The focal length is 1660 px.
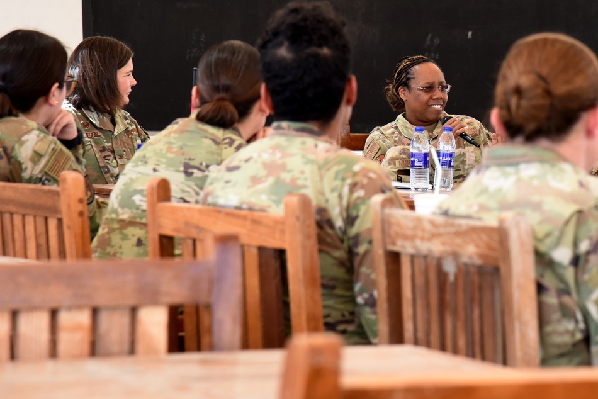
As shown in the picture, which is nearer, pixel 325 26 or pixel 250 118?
pixel 325 26

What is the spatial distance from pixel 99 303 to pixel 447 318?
62cm

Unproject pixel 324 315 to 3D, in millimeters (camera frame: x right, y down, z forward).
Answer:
(46, 211, 3009)

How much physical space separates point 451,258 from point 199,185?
76.7 inches

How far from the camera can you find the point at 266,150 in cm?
317

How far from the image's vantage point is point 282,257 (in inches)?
107

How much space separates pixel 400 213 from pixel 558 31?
34.7 ft

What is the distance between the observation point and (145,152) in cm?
418

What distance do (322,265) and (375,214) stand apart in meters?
0.55

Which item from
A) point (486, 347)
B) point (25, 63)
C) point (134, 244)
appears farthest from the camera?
point (25, 63)

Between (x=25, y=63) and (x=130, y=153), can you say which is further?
(x=130, y=153)

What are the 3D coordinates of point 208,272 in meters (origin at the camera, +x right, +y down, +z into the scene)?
(-0.10, 0.08, 1.85)

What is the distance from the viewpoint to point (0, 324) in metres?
1.83

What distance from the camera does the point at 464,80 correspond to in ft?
42.4

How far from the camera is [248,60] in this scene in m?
4.31

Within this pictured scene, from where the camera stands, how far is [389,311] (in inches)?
97.5

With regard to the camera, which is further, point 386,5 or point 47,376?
point 386,5

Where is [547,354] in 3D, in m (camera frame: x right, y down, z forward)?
(0.35, 0.22, 2.36)

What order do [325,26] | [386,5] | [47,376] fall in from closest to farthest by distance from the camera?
[47,376] → [325,26] → [386,5]

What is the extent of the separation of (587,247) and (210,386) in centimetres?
85

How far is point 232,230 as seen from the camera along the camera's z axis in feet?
8.71

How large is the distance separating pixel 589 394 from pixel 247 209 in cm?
204

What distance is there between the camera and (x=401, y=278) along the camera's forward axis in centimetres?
247
